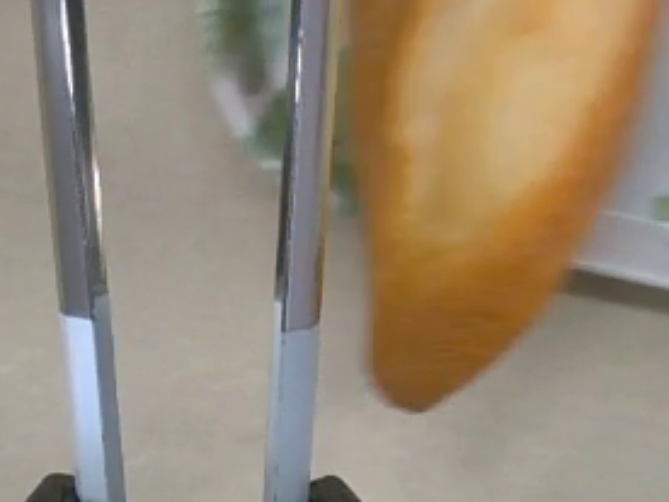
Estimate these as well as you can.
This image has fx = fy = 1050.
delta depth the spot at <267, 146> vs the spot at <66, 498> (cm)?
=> approx. 10.5 centimetres
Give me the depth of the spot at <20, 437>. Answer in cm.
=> approx. 26.3 centimetres
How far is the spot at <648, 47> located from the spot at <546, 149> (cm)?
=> approx. 2.6 centimetres
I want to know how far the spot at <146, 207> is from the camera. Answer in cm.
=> approx. 25.3 centimetres
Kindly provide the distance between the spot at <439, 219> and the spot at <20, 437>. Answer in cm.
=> approx. 13.4 centimetres
